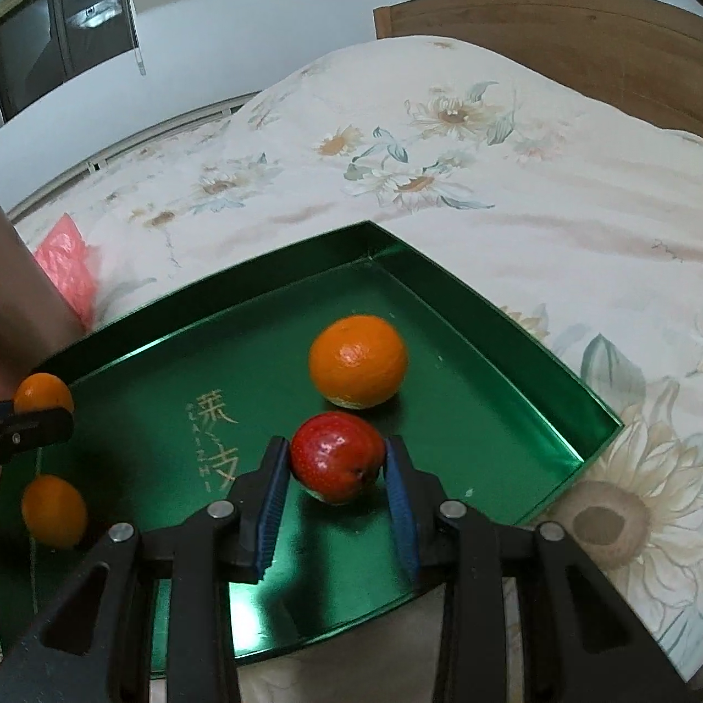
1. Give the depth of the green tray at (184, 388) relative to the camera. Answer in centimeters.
18.8 centimeters
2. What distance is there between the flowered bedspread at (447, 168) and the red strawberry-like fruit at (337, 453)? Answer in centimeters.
37.6 centimeters
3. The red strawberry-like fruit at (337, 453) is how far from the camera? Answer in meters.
0.104 meters
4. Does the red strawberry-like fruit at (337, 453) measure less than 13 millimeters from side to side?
No
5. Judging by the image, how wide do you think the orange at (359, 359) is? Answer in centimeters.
4.2 centimeters
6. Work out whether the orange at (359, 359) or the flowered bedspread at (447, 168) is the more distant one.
The flowered bedspread
